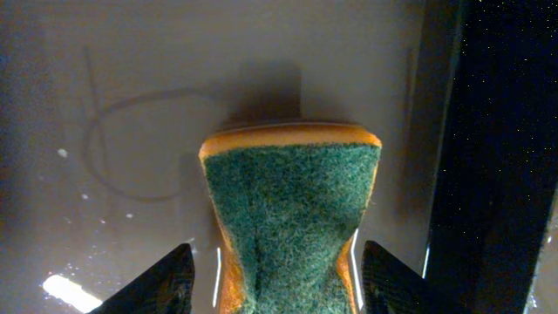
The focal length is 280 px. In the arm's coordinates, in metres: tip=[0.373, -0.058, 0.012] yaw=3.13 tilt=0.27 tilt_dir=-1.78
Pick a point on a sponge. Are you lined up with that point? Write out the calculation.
Sponge: at (292, 209)
Spot straight below the gripper: (277, 257)
Gap right in the picture ≈ 0.005 m
Gap up in the picture ≈ 0.019 m
Picture right, in the arm's axes = (cos(yaw), sin(yaw)) = (cos(3.13), sin(3.13)) = (-1.000, 0.012)
Picture up, in the arm's axes = (-sin(yaw), cos(yaw)) = (-0.012, -1.000)
Move = gap right × picture right + gap up × picture up = 0.005 × (-1.000, 0.012) + 0.019 × (-0.012, -1.000) = (-0.005, -0.019) m
Target = tip + move = (0.373, -0.058) + (-0.005, -0.019) = (0.368, -0.077) m
Length of the move = √((-0.005)² + (-0.019)²) = 0.01965 m
Lined up (within 0.02 m)? 0.01965 < 0.02, so yes
